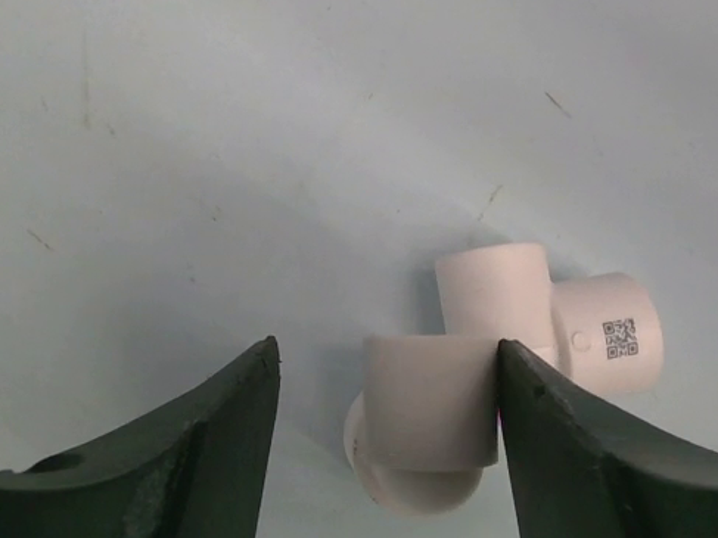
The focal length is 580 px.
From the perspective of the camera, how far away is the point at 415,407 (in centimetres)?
13.4

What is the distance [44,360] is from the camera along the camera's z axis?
172 millimetres

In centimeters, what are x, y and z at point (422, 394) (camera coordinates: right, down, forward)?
(1.5, 3.0, 13.5)

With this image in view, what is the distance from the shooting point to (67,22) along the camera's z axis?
18.6 cm

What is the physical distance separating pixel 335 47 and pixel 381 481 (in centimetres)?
13.7

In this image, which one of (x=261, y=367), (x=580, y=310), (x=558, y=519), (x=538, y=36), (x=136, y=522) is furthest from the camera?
(x=538, y=36)

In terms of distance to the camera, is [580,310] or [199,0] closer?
[580,310]

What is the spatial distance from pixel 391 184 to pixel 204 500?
12.3 centimetres

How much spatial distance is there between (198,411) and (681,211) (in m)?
0.180

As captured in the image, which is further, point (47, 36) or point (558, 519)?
point (47, 36)

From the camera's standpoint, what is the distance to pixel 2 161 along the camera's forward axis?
0.586ft

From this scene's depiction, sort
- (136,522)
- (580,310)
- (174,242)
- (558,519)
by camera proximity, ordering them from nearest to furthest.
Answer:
(136,522), (558,519), (580,310), (174,242)

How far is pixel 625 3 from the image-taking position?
0.207 metres

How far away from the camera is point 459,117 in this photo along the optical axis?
195 mm

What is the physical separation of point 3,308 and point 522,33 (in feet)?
0.621

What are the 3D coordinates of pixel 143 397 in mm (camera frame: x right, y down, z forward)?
(-64, 38, 174)

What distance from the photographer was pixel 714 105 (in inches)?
8.10

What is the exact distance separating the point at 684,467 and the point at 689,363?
148 millimetres

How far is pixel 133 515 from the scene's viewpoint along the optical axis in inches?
2.63

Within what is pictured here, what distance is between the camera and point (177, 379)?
0.175 m

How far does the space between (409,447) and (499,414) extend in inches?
0.94

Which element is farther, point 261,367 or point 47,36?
point 47,36

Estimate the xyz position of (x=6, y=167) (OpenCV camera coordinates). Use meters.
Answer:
(-0.105, -0.030, 0.179)
